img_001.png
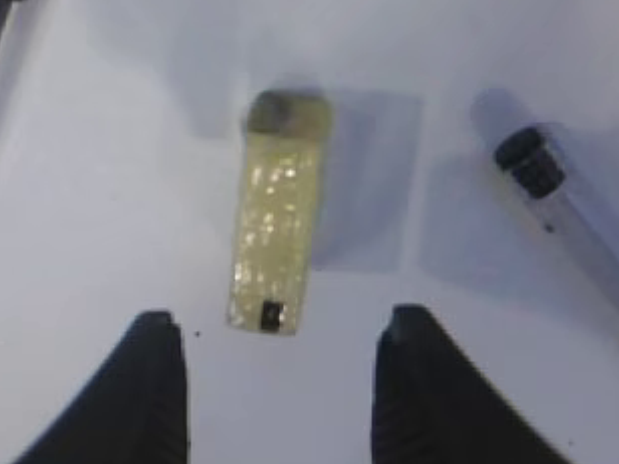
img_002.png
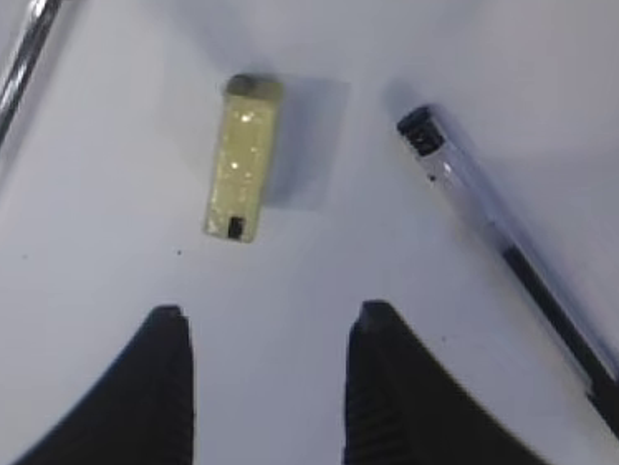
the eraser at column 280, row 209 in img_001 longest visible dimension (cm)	4
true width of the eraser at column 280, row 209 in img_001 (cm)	1
